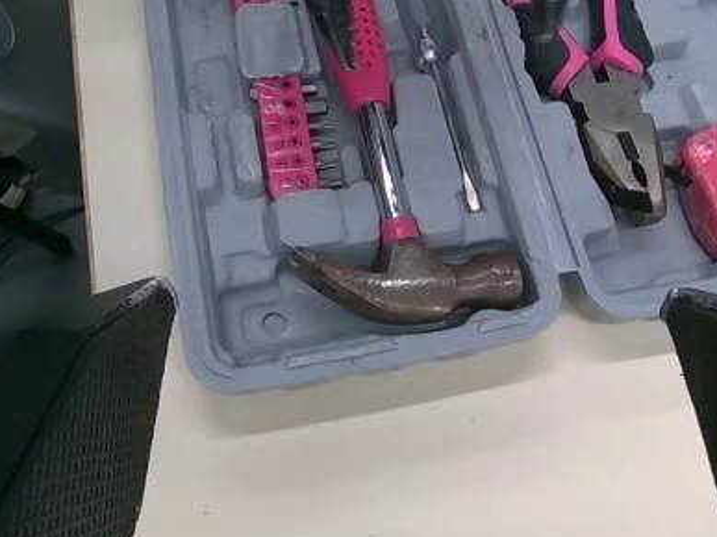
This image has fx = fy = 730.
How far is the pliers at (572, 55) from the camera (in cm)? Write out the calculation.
Actual size ≈ 4.8 cm
Edge pixels: (528, 70), (643, 32)
Size in pixels = √((643 - 528)² + (70 - 32)²) = 121 px
Depth = focal length × actual size / size in pixels = 730 × 4.8 / 121 = 29.0 cm
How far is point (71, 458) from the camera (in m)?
0.066
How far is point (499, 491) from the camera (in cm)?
23.1
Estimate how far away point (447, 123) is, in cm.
26.6
